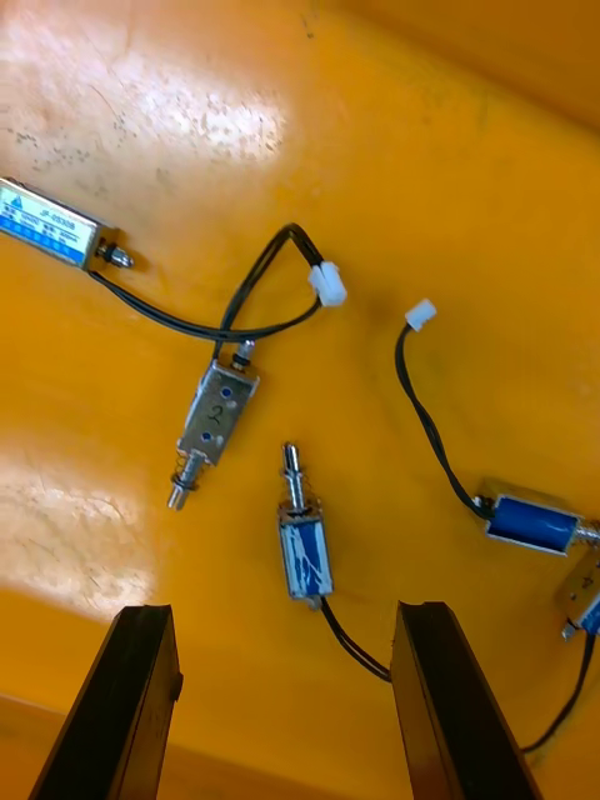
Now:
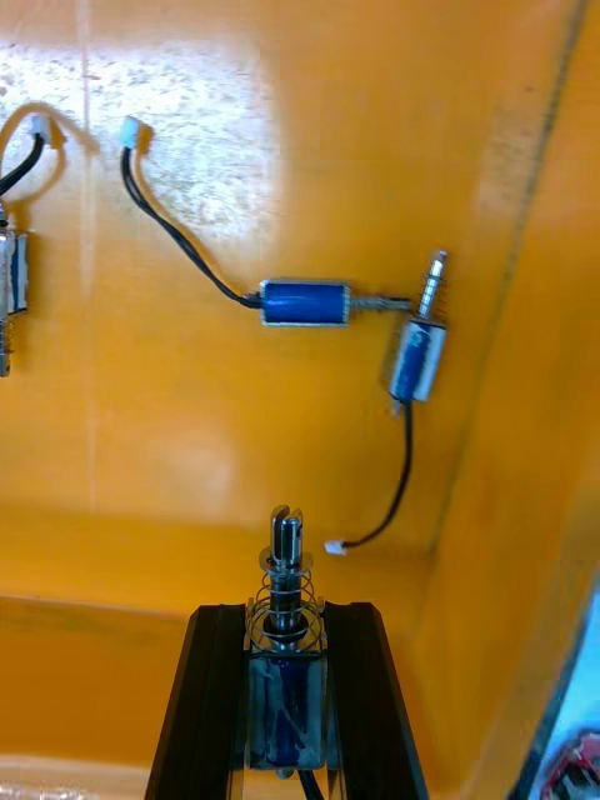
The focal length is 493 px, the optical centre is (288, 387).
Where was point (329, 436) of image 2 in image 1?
[481, 634]
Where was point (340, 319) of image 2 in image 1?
[562, 548]
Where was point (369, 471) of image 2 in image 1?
[506, 674]
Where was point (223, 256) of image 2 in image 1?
[450, 445]
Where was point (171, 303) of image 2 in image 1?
[380, 474]
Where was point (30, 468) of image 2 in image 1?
[154, 593]
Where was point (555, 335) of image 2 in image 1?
out of view
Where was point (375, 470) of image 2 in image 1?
[512, 675]
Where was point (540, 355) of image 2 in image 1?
out of view
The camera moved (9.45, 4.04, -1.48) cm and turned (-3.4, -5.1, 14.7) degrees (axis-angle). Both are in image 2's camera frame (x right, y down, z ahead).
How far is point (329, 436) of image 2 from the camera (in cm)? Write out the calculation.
Same point in image 1: (481, 634)
Lens distortion: small
Without the rotation = (481, 634) rotated by (3.4, 5.1, -14.7) degrees = (582, 546)
Shift in x = 582 - 329 = 253 px
Pixels from centre = 582 - 288 = 294 px
Depth = (focal length * move right - pixels from centre * move ahead) / shift = (493 * 9.45 - 294 * (-1.48)) / 253 = (4658.85 - (-435.12)) / 253 = 5093.97 / 253 = 20.1 cm
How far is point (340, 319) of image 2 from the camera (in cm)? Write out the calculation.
Same point in image 1: (562, 548)
Lens distortion: small
Without the rotation = (562, 548) rotated by (3.4, 5.1, -14.7) degrees = (648, 442)
Shift in x = 648 - 340 = 308 px
Pixels from centre = 648 - 288 = 360 px
Depth = (focal length * move right - pixels from centre * move ahead) / shift = (493 * 9.45 - 360 * (-1.48)) / 308 = (4658.85 - (-532.8)) / 308 = 5191.65 / 308 = 16.9 cm
